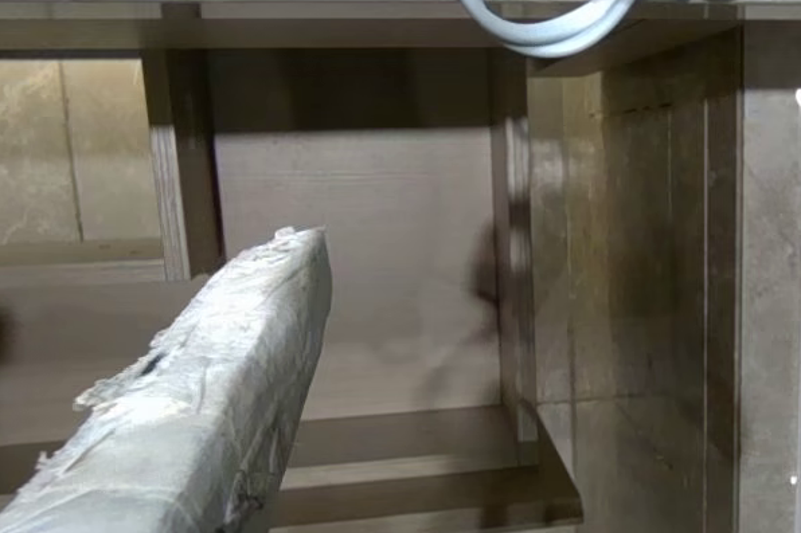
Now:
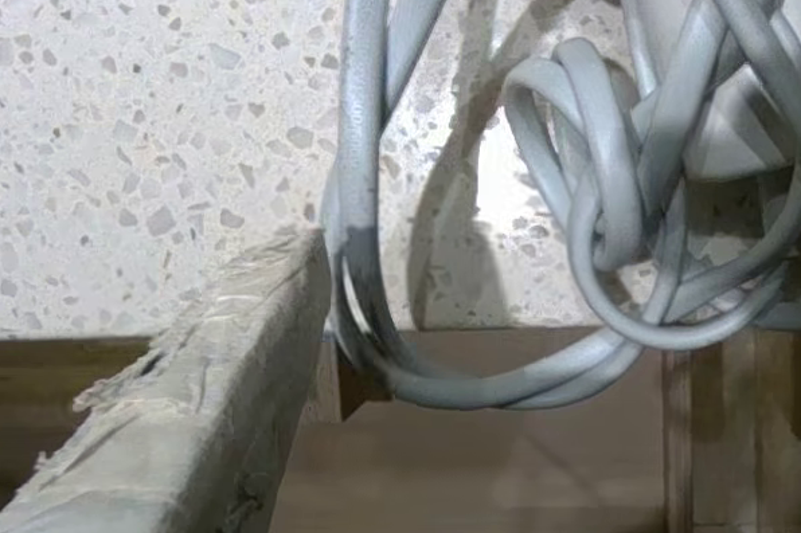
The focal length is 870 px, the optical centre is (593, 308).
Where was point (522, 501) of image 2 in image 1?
[365, 363]
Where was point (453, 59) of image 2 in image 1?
out of view
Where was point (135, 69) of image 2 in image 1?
out of view
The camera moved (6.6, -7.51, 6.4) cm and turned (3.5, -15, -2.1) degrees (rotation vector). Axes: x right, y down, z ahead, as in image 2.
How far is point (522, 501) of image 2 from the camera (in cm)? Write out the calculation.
Same point in image 1: (365, 363)
Lens distortion: small
Without the rotation = (365, 363) rotated by (-3.5, 15, 2.1) degrees = (594, 410)
Parallax in y = 410 − 501 = -91 px
Pixels from centre = 410 − 308 = 102 px
Depth = (focal length × move down − pixels from centre × move ahead) ÷ parallax = (870 × (-7.51) − 102 × 6.4) ÷ (-91) = (-6533.7 − 652.8) ÷ (-91) = -7186.5 ÷ (-91) = 79.0 cm
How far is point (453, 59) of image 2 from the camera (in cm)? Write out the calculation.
Same point in image 1: out of view, so can't triangulate
Estimated depth ≈ 18.0 cm
